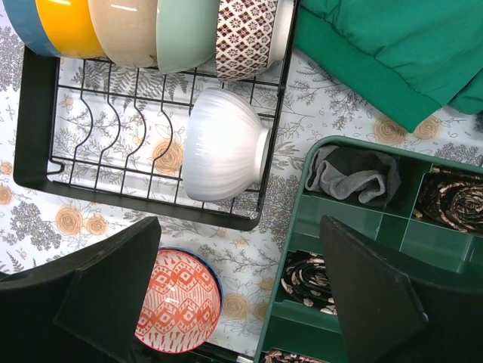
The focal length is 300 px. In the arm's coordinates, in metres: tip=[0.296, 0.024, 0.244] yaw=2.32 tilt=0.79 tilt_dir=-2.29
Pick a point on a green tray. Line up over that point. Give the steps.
Green tray: pixel (297, 329)
Where the gripper would land: (259, 186)
Gap right in the picture ≈ 0.049 m
Gap up in the picture ≈ -0.184 m
Picture right, in the arm's axes = (cos(yaw), sin(yaw)) = (cos(2.32), sin(2.32)) = (-0.681, 0.732)
Picture up, in the arm's axes = (-sin(yaw), cos(yaw)) = (-0.732, -0.681)
Move = gap right × picture right + gap up × picture up = 0.049 × (-0.681, 0.732) + (-0.184) × (-0.732, -0.681) = (0.101, 0.161) m
Goal = tip + move = (0.296, 0.024) + (0.101, 0.161) = (0.397, 0.185) m
Distance to move = √(0.101² + 0.161²) = 0.190 m
Lined up before the move (within 0.02 m)? 0.190 ≥ 0.02, so no
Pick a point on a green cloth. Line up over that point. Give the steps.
Green cloth: pixel (408, 54)
Where the gripper would land: (259, 186)
Gap right in the picture ≈ 0.152 m
Gap up in the picture ≈ 0.137 m
Picture right, in the arm's axes = (cos(yaw), sin(yaw)) = (cos(2.32), sin(2.32)) = (-0.681, 0.732)
Picture up, in the arm's axes = (-sin(yaw), cos(yaw)) = (-0.732, -0.681)
Move = gap right × picture right + gap up × picture up = 0.152 × (-0.681, 0.732) + 0.137 × (-0.732, -0.681) = (-0.204, 0.018) m
Goal = tip + move = (0.296, 0.024) + (-0.204, 0.018) = (0.092, 0.042) m
Distance to move = √((-0.204)² + 0.018²) = 0.205 m
Lined up before the move (within 0.02 m)? 0.205 ≥ 0.02, so no
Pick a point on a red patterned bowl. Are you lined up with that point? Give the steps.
Red patterned bowl: pixel (182, 306)
Where the gripper would land: (259, 186)
Gap right in the picture ≈ -0.080 m
Gap up in the picture ≈ -0.126 m
Picture right, in the arm's axes = (cos(yaw), sin(yaw)) = (cos(2.32), sin(2.32)) = (-0.681, 0.732)
Picture up, in the arm's axes = (-sin(yaw), cos(yaw)) = (-0.732, -0.681)
Move = gap right × picture right + gap up × picture up = -0.080 × (-0.681, 0.732) + (-0.126) × (-0.732, -0.681) = (0.147, 0.027) m
Goal = tip + move = (0.296, 0.024) + (0.147, 0.027) = (0.443, 0.051) m
Distance to move = √(0.147² + 0.027²) = 0.149 m
Lined up (within 0.02 m)? 0.149 ≥ 0.02, so no
